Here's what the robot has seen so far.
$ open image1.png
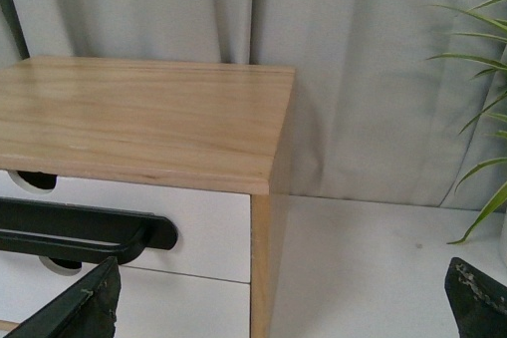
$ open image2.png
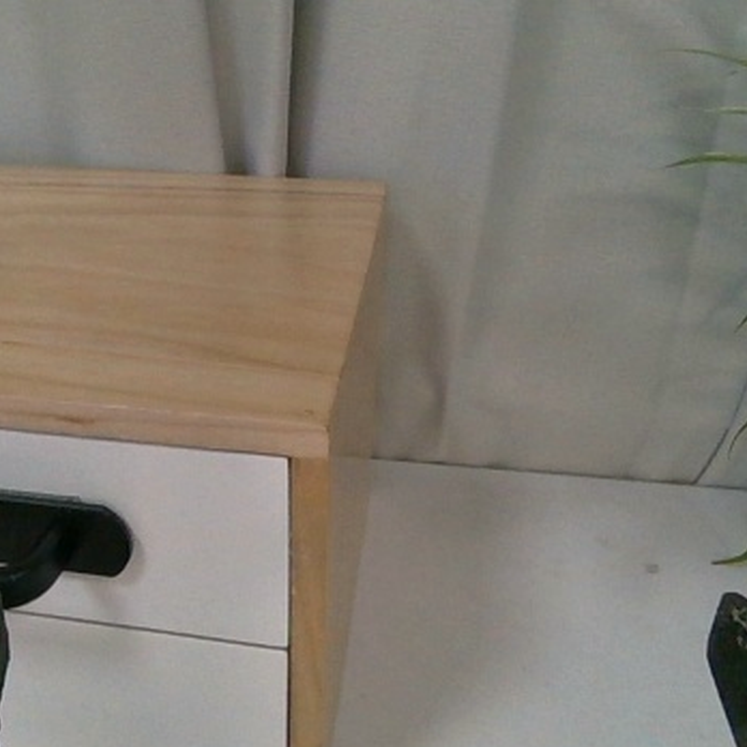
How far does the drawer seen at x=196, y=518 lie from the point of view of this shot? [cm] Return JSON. {"result_cm": 27.6}
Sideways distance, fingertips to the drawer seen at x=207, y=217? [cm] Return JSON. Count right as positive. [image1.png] {"right_cm": -3.2}
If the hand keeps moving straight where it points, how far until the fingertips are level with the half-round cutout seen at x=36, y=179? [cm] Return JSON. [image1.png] {"result_cm": 18.4}
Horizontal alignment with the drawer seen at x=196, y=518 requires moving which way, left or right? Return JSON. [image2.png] {"result": "left"}
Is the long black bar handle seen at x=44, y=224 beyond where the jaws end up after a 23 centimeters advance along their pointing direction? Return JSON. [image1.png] {"result": false}
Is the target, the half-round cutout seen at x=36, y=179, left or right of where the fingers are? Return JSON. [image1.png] {"result": "left"}
